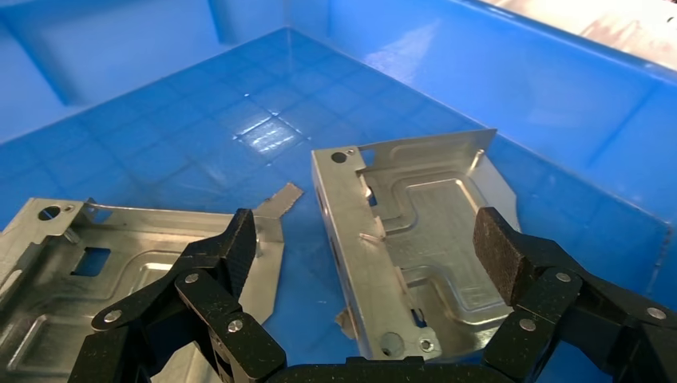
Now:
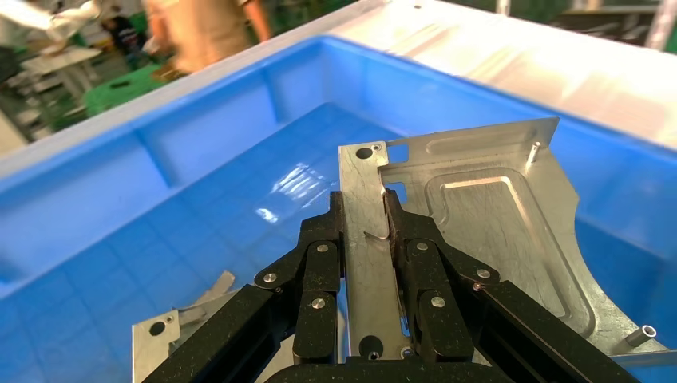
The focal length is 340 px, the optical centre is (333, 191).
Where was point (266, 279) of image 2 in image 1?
on the gripper
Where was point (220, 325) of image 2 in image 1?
on the gripper
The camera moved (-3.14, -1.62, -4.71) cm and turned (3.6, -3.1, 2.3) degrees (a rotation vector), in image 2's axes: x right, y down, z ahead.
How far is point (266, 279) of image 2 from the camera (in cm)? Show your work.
Match in image 1: it moves with the camera, so can't triangulate
Depth by eye: about 10.8 cm
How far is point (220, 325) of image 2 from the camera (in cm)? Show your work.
Match in image 1: it moves with the camera, so can't triangulate
Depth by eye: about 9.1 cm
